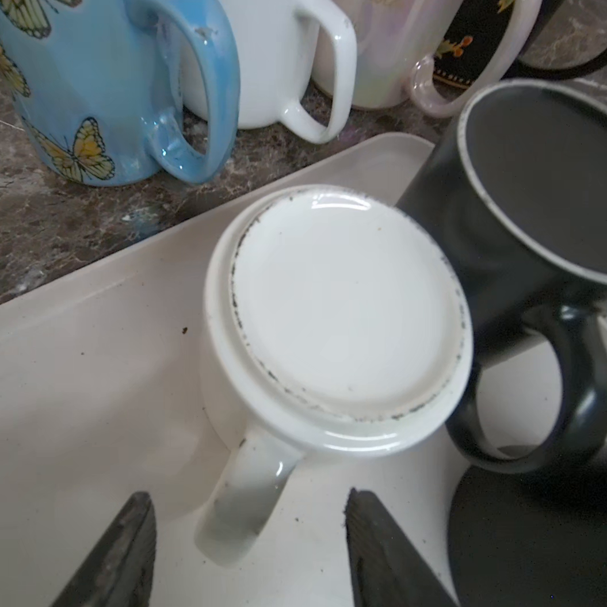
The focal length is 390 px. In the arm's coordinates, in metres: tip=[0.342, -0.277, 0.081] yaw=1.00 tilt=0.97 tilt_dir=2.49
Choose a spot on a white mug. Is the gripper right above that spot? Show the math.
White mug: pixel (338, 308)
Going straight down, the gripper lands at: (246, 520)
Gap right in the image ≈ 0.024 m
Gap up in the image ≈ 0.048 m
Image right, in the arm's axes = (cos(yaw), sin(yaw)) = (cos(1.00), sin(1.00)) = (0.540, 0.841)
Image up, in the arm's axes = (-sin(yaw), cos(yaw)) = (-0.841, 0.540)
Move = gap right * image right + gap up * image up = 0.024 * (0.540, 0.841) + 0.048 * (-0.841, 0.540) = (-0.027, 0.046) m
New position = tip + move = (0.342, -0.277) + (-0.027, 0.046) = (0.315, -0.231) m
Length of the move = sqrt((-0.027)^2 + 0.046^2) = 0.053 m
Lined up (within 0.02 m)? 0.053 >= 0.02, so no
